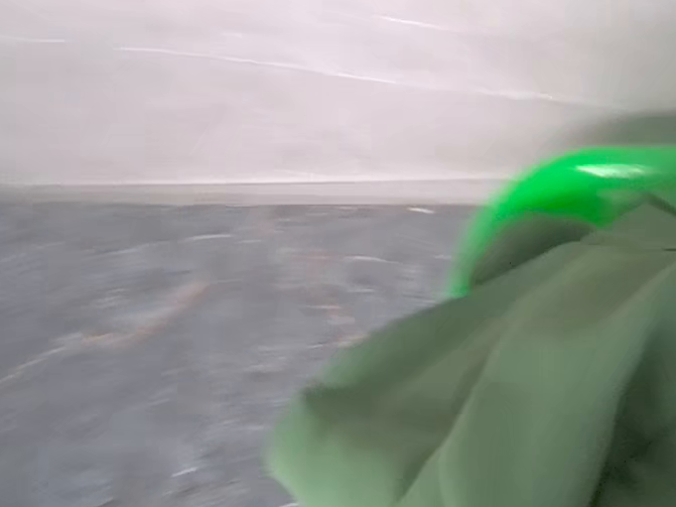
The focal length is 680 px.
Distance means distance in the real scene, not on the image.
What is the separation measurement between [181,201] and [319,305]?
0.181m

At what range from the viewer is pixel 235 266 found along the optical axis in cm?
56.1

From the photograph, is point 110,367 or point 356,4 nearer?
point 356,4

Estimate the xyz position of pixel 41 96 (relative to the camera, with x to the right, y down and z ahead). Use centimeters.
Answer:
(-21.0, -11.3, 58.7)

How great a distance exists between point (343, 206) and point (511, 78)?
0.190 meters

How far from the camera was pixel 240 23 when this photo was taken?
0.426 m

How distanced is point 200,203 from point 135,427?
17.2 cm

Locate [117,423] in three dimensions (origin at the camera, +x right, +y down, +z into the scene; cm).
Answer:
(-14.4, 11.0, 54.8)

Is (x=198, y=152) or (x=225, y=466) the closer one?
(x=225, y=466)

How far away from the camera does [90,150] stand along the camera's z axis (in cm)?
64.0

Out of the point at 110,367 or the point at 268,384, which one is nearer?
the point at 268,384

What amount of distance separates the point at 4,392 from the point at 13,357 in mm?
27

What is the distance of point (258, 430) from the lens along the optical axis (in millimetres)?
484

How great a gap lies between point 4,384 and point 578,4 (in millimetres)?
516

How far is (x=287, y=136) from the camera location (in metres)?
0.520

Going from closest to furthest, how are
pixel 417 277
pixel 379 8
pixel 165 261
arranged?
pixel 379 8 → pixel 417 277 → pixel 165 261

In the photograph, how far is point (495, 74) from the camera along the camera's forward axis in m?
0.385

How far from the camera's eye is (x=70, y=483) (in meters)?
0.543

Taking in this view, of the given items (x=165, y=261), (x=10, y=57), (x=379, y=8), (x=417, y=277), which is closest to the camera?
(x=379, y=8)

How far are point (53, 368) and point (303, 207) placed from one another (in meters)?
0.220

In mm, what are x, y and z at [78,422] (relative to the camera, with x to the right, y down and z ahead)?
(-174, 111, 567)

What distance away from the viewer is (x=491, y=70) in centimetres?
38.2

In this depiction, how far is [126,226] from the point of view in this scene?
25.38 inches
